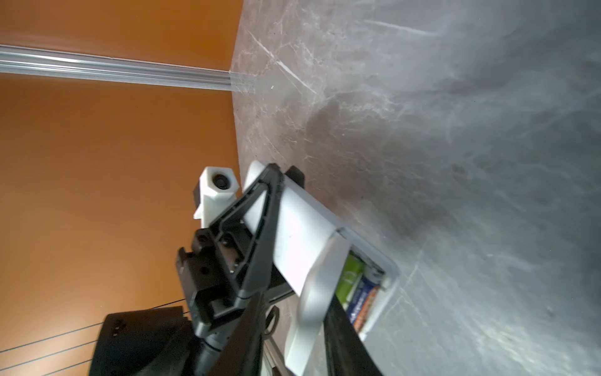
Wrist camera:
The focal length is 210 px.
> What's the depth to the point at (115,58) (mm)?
574 mm
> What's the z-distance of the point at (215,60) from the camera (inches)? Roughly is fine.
25 in
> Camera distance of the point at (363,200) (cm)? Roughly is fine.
17 cm
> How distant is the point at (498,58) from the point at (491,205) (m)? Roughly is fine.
0.06 m
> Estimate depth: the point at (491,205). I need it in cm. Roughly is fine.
10 cm
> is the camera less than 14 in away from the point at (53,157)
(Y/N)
N
